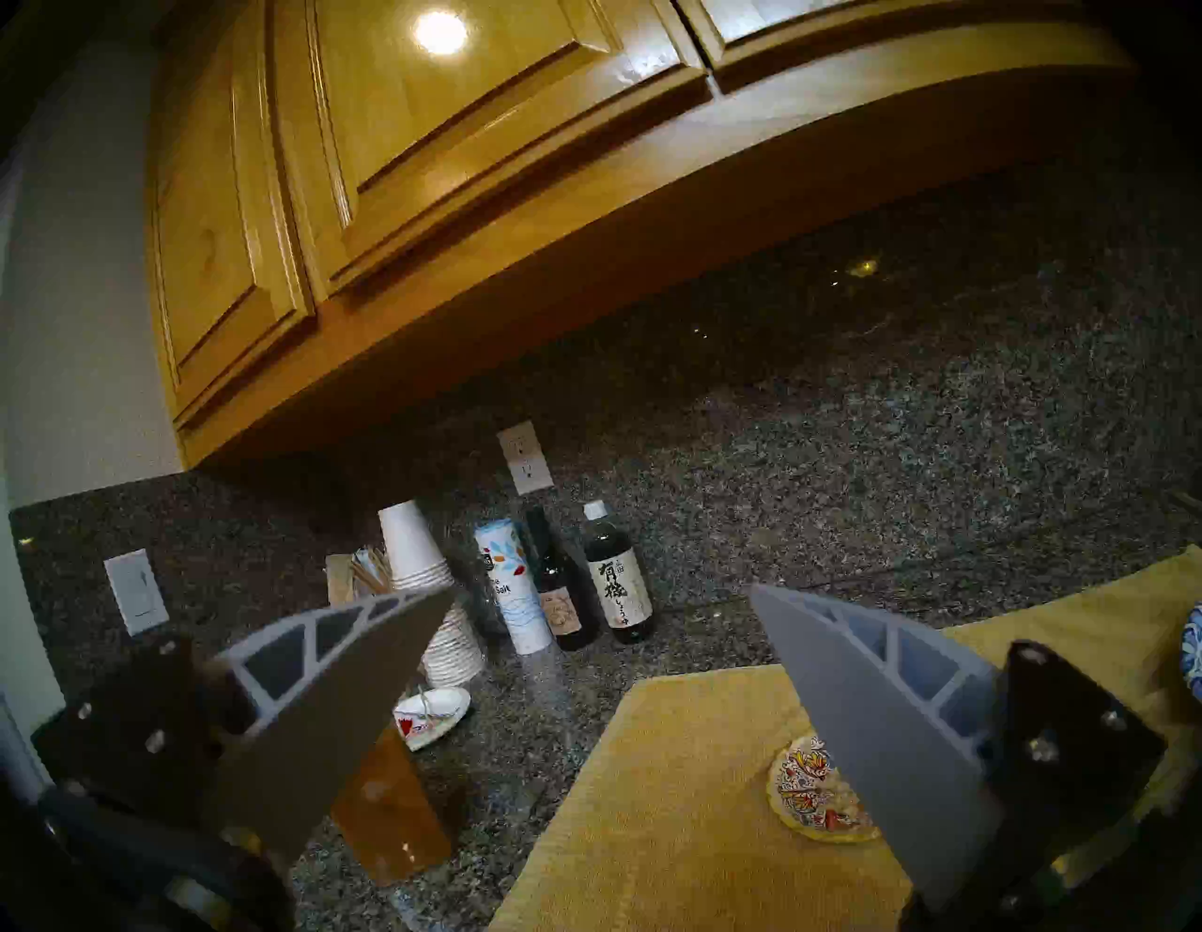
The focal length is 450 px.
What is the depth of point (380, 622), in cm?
8.3
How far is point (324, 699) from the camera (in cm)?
6.8
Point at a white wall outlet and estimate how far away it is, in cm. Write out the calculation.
Pixel: (523, 454)
Edge pixels: (513, 426), (536, 489)
Size in the image = sqrt((536 - 513)**2 + (489 - 426)**2) = 67 px
True size ~ 10.8 cm
Depth = focal length * true size / size in the image = 450 * 10.8 / 67 = 72.5 cm
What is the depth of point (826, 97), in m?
0.282
